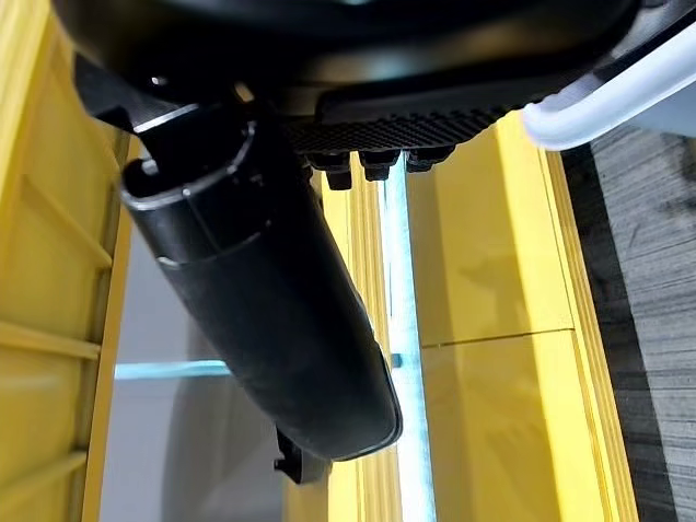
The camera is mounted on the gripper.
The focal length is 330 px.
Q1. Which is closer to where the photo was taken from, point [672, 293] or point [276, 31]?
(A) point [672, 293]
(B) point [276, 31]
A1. B

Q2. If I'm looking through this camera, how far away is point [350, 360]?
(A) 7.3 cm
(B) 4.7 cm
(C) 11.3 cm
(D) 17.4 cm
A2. A

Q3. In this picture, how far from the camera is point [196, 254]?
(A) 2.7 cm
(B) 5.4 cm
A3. B

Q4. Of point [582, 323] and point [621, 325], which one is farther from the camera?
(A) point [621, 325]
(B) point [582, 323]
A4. A

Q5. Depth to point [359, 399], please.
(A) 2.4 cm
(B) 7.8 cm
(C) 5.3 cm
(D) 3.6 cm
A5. B

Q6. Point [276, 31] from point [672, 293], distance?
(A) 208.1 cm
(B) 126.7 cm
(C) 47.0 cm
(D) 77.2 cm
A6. D

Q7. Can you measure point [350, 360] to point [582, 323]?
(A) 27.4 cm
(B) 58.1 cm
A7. B

